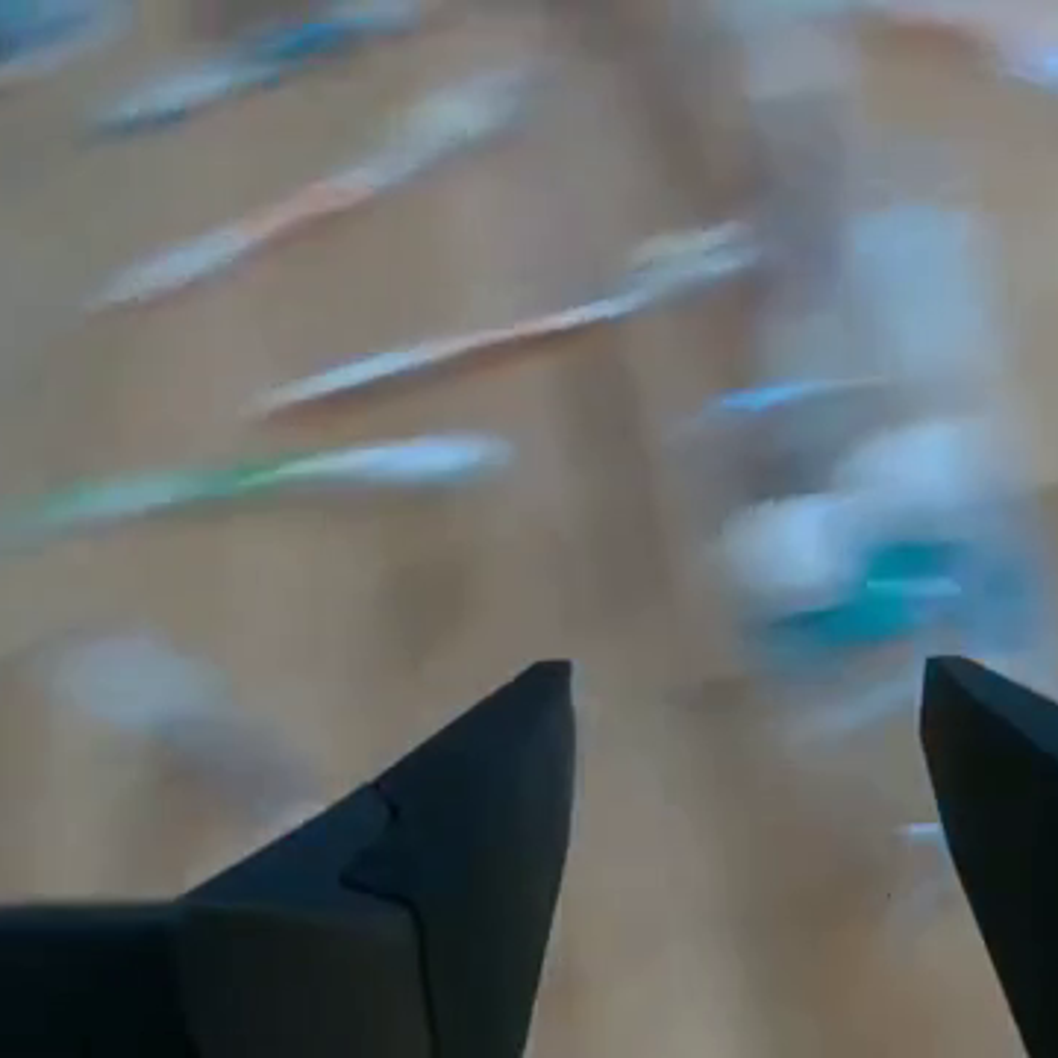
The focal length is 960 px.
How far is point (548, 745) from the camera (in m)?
0.088
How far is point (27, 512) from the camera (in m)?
0.358
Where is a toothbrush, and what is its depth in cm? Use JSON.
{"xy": [468, 113], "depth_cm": 40.5}
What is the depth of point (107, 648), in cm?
33.4
